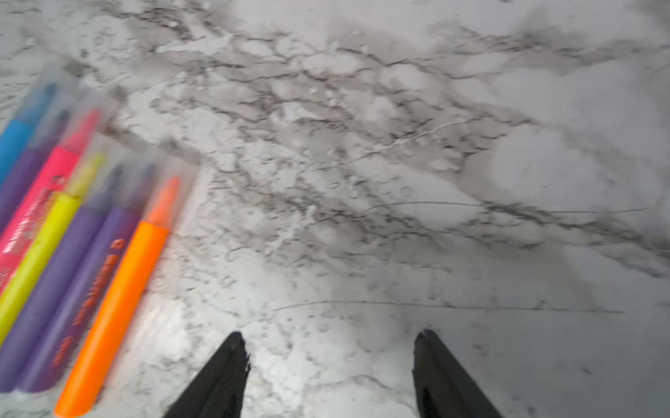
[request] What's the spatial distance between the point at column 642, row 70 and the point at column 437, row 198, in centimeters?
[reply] 14 centimeters
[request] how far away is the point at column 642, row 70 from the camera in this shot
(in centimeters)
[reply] 17 centimeters
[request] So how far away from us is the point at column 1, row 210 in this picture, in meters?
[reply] 0.17 meters
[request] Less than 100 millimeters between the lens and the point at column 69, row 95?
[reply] no
